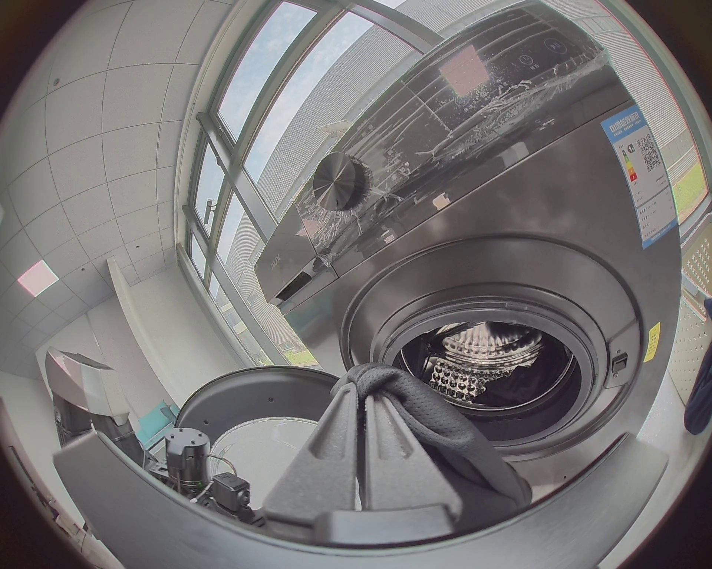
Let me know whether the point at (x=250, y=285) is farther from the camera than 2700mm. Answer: no
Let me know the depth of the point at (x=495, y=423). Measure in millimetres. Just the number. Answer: 270
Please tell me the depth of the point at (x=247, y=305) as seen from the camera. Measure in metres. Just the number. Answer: 2.472
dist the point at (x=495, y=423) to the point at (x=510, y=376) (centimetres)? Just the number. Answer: 13.8
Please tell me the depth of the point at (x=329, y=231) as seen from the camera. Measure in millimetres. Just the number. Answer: 213
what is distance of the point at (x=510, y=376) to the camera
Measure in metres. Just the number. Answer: 0.355
